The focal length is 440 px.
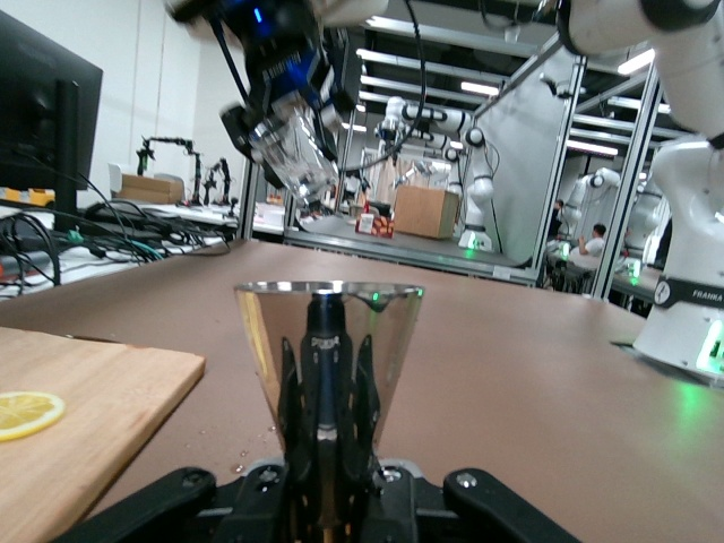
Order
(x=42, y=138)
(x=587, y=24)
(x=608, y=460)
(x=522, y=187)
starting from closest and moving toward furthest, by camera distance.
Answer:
(x=608, y=460)
(x=587, y=24)
(x=42, y=138)
(x=522, y=187)

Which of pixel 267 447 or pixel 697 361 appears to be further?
pixel 697 361

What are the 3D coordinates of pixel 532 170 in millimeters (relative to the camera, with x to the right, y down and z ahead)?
(872, -556, 2289)

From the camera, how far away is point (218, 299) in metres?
0.700

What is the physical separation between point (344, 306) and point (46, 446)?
26.6cm

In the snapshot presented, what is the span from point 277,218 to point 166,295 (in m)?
1.443

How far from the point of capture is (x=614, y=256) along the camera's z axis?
1.363 metres

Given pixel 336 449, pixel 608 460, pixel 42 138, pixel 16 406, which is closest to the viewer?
pixel 336 449

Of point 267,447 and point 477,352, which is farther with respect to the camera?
point 477,352

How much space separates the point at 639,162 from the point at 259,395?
1.377 meters

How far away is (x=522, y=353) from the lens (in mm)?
680

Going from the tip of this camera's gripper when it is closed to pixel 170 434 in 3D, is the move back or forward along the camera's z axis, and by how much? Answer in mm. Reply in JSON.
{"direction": "forward", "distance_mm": 158}

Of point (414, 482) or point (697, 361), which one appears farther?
point (697, 361)

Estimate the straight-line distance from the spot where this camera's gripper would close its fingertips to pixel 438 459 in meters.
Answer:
0.214

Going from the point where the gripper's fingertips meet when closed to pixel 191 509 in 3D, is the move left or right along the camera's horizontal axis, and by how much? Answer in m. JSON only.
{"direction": "left", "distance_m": 0.033}

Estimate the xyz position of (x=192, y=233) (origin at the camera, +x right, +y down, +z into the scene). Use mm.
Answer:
(-490, -121, 1237)

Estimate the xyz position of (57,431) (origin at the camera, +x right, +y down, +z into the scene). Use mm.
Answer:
(-197, 99, 277)

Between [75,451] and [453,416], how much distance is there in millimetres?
310

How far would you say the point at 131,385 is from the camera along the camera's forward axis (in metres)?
0.352

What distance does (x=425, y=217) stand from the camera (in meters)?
2.826

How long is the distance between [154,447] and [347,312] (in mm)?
273

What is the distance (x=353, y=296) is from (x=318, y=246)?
176.7 centimetres

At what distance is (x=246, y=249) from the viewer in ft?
4.053

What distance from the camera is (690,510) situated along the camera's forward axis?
336 mm

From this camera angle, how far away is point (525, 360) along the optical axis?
64.3 centimetres

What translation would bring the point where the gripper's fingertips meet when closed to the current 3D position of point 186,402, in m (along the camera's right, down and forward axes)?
(-0.143, 0.045, 0.207)

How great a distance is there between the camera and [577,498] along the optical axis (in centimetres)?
32.8
